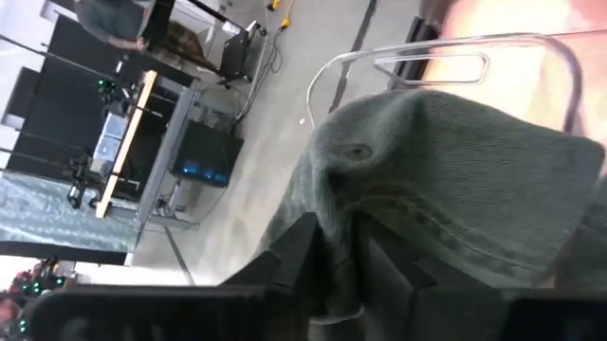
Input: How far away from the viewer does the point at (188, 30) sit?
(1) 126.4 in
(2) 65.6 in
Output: (1)
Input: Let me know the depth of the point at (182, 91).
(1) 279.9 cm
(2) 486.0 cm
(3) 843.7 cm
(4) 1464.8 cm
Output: (1)
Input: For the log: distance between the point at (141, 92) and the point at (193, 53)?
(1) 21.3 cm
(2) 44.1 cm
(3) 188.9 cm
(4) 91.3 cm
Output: (4)
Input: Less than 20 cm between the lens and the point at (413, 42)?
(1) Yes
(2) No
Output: (2)
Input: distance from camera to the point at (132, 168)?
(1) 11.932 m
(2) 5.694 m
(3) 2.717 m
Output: (3)
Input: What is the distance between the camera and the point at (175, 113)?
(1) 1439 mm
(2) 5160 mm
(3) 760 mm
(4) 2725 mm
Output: (4)
